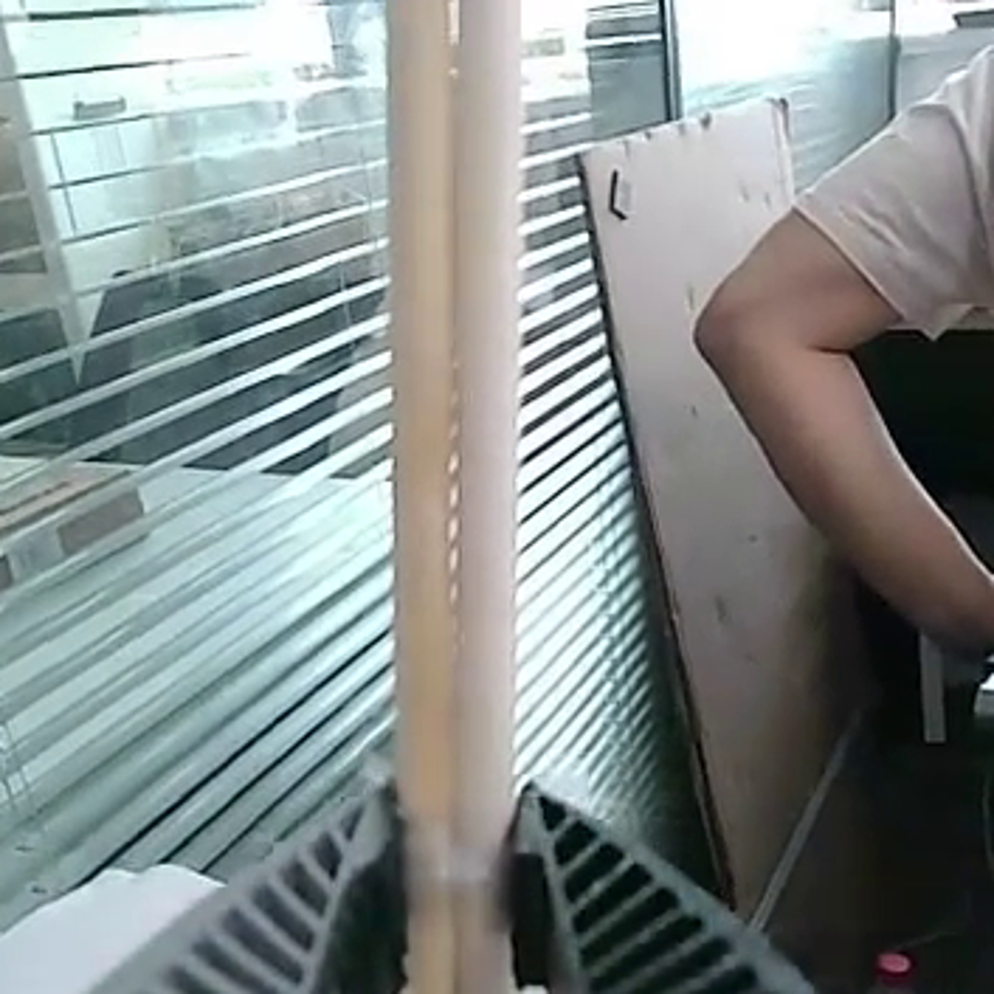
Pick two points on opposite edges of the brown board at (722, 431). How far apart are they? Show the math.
True size ≈ 69.9 cm
Opposite edges: (680, 121), (780, 852)
Size in the image = √((780 - 680)² + (852 - 121)²) = 738 px
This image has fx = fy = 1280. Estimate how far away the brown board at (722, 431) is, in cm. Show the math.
Depth = focal length · true size / size in the image = 1280 · 69.9 / 738 = 121.2 cm
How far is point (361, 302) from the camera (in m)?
0.749
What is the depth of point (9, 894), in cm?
54.3
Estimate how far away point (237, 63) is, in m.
0.652
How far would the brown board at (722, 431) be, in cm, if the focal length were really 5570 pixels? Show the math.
Depth = focal length · true size / size in the image = 5570 · 69.9 / 738 = 527.6 cm
